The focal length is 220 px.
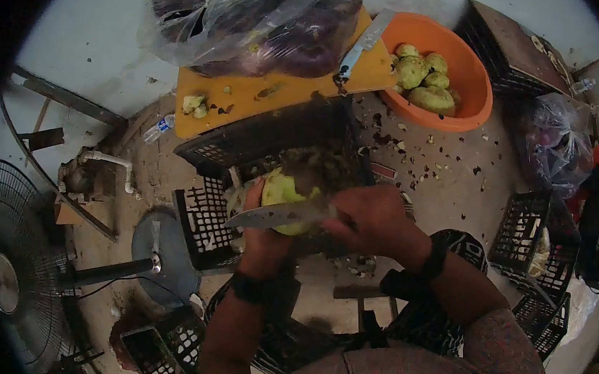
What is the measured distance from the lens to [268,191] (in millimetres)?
256

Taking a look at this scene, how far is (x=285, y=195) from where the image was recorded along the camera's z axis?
0.24m

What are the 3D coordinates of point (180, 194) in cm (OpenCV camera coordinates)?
(-32.9, 1.3, 54.4)

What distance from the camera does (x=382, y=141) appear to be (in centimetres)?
73.3

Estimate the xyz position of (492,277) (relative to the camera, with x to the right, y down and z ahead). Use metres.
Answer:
(0.773, 0.346, 0.568)

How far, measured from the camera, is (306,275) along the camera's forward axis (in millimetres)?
718

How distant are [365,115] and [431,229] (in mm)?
475

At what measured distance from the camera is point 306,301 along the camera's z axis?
698mm

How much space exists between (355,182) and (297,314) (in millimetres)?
513

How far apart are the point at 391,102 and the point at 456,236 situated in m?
0.62

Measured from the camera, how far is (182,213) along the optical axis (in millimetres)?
528

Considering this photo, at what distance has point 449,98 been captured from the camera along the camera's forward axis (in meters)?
0.57

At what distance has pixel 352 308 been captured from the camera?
649 mm

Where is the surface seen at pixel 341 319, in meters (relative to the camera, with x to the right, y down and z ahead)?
(0.138, 0.455, 0.648)

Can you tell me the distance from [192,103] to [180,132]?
90mm

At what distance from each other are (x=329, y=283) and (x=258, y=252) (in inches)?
19.43

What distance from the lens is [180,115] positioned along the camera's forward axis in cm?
52.4
